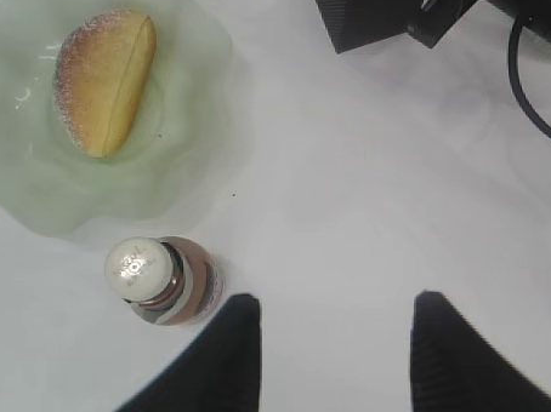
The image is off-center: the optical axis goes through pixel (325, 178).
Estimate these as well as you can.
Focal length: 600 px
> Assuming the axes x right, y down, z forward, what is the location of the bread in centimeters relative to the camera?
-16.2, -8.8, 43.8
